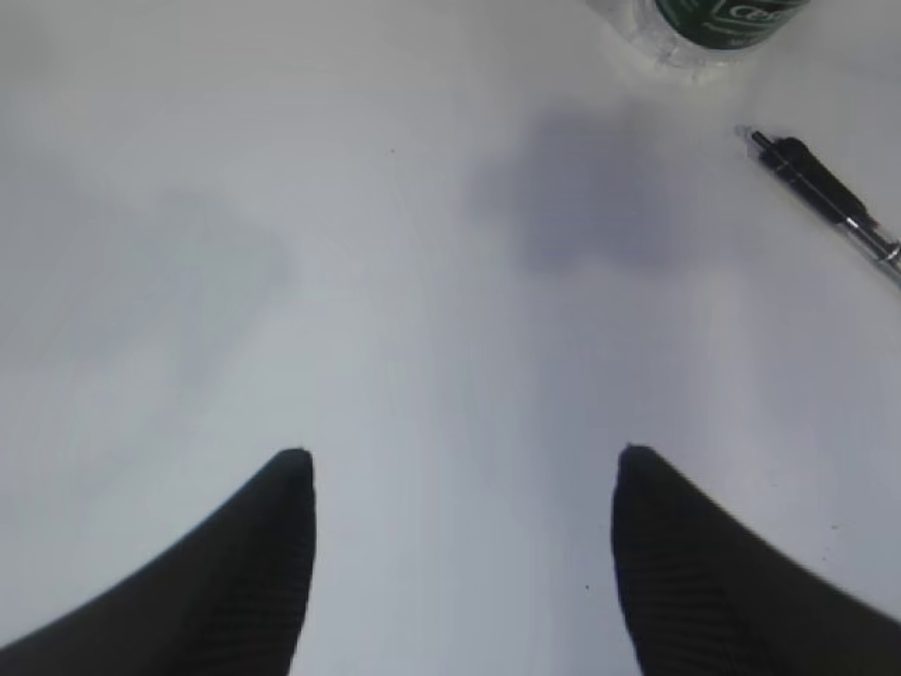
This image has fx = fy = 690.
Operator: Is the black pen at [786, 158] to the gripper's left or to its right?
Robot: right
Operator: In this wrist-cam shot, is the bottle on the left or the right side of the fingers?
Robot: right
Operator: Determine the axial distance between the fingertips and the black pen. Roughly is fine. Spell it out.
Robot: nineteen centimetres
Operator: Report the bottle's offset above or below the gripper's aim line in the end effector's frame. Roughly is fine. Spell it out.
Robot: eight centimetres up
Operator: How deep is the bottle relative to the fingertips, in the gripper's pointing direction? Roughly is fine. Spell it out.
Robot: twenty centimetres
